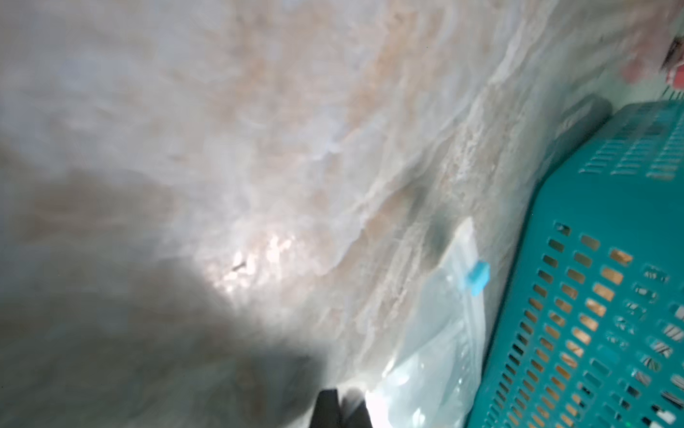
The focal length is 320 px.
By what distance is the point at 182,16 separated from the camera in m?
0.044

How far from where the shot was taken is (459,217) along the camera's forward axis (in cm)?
12.1

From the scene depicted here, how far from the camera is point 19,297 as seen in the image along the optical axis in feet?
0.137

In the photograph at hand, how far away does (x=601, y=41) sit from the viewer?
0.168 meters

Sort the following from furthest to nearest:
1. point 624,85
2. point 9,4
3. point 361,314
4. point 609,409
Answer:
point 624,85 → point 609,409 → point 361,314 → point 9,4

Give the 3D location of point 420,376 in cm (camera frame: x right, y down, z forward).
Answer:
(3.6, 6.9, 14.8)

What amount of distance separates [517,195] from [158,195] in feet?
0.520

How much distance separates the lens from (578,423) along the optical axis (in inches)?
7.46

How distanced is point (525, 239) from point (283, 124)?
177mm

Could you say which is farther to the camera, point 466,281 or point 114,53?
point 466,281

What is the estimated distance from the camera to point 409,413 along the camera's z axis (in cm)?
15.4

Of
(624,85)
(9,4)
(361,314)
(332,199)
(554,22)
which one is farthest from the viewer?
(624,85)

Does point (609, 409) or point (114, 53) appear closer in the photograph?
point (114, 53)

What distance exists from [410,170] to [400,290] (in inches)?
1.57

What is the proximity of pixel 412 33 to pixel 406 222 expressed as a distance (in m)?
0.047

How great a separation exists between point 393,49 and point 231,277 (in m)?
0.055

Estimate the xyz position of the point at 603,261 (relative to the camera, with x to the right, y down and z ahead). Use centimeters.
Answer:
(12.4, 2.1, 15.6)

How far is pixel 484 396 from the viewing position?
9.84 inches

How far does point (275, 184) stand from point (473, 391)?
24.7cm

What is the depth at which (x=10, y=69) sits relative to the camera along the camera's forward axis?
36 mm

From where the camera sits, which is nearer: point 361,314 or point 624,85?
point 361,314

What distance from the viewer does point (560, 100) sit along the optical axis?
0.156 metres

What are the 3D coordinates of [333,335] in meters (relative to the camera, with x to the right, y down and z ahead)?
(-0.002, 0.031, 0.089)
